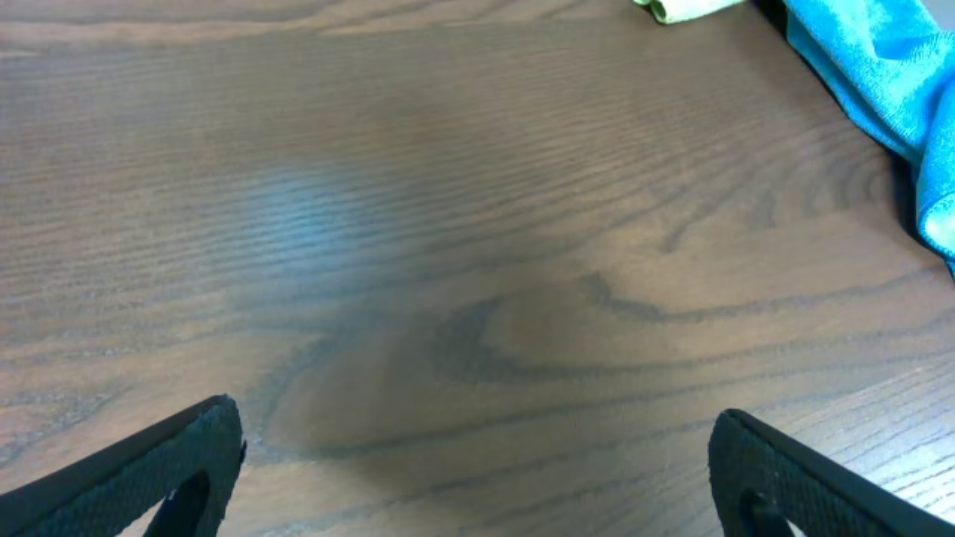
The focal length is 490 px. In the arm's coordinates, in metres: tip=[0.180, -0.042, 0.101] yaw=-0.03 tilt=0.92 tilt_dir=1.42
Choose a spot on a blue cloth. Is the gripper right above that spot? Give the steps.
Blue cloth: pixel (873, 45)
Spot straight below the gripper: (428, 480)
Gap right in the image: about 0.286 m
Gap up in the image: about 0.277 m
Image right, in the arm's axes = (cos(yaw), sin(yaw)) = (cos(-0.03), sin(-0.03)) = (1.000, -0.030)
Image up, in the arm's axes = (-sin(yaw), cos(yaw)) = (0.030, 1.000)
Move = gap right * image right + gap up * image up = 0.286 * (1.000, -0.030) + 0.277 * (0.030, 1.000) = (0.294, 0.268) m
New position = tip + move = (0.180, -0.042) + (0.294, 0.268) = (0.474, 0.226) m
Length of the move = sqrt(0.294^2 + 0.268^2) = 0.398 m
Lined up (within 0.02 m)? 0.398 >= 0.02, so no
